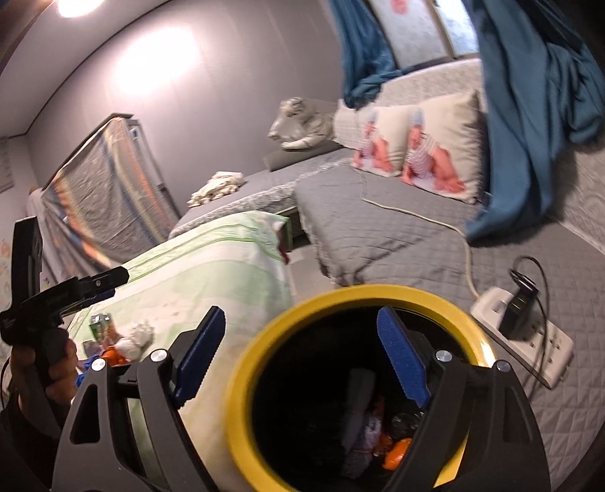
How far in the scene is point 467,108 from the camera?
0.502 metres

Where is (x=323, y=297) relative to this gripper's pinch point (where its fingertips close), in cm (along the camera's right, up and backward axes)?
(2.5, -2.9, -16.1)

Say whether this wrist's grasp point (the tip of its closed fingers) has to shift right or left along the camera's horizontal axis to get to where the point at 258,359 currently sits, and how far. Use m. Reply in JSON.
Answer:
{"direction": "left", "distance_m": 0.051}

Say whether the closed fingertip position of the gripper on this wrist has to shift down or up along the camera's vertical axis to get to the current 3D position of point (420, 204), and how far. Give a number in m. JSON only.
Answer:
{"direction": "up", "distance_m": 0.168}

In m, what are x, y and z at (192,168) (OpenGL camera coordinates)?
(-1.153, 0.813, -2.145)

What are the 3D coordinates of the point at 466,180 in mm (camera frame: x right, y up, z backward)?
(519, 207, -583)

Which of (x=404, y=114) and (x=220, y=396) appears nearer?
(x=220, y=396)

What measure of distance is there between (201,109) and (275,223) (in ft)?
6.372

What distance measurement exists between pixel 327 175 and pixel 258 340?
3.693 ft

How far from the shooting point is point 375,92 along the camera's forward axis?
1278 millimetres

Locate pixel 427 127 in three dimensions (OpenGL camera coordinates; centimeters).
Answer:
(46.3, 43.9, -68.8)

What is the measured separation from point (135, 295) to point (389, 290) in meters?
0.569

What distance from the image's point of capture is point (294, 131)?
200.1cm

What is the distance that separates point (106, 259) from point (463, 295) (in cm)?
278.8

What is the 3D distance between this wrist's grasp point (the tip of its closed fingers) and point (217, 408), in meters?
0.176

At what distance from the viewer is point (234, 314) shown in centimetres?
32.9

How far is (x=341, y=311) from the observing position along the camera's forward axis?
0.285 m

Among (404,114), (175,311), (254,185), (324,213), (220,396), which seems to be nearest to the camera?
(220,396)

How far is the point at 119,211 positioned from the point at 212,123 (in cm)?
127.0

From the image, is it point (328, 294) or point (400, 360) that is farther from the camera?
point (328, 294)

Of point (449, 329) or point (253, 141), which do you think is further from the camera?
point (253, 141)

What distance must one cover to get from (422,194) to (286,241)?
528 mm

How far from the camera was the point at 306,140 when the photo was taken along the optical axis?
1.974 meters

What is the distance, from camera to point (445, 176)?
64.3cm

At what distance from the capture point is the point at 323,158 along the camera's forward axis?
1.770 m

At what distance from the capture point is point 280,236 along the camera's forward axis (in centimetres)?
80.2

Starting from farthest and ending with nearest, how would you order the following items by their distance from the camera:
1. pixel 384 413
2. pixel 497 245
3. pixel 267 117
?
pixel 267 117 > pixel 497 245 > pixel 384 413
